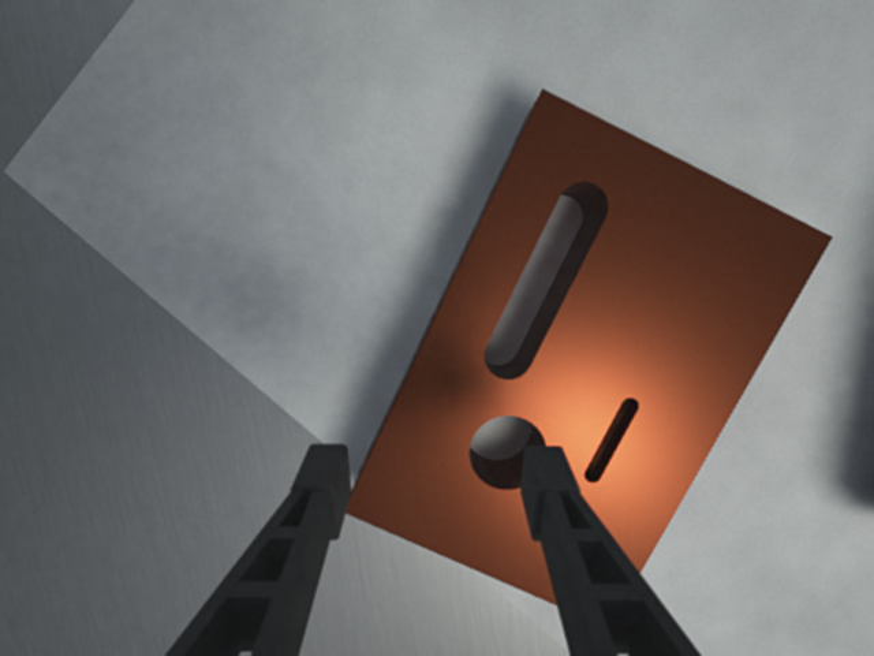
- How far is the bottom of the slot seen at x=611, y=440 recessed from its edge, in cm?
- 0.7 centimeters
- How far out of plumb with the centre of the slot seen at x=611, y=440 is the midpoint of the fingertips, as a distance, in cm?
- 6.2 centimeters
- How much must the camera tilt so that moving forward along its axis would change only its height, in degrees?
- 7°
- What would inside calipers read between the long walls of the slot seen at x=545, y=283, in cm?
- 1.7 centimeters
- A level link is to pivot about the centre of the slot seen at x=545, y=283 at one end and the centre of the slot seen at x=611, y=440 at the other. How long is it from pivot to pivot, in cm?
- 6.0 centimeters
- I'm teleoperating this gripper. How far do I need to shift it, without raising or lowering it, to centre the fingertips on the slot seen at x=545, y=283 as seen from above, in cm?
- 6.0 centimeters
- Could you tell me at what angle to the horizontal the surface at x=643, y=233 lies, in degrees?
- 0°
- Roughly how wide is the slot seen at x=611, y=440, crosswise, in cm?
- 0.7 centimeters
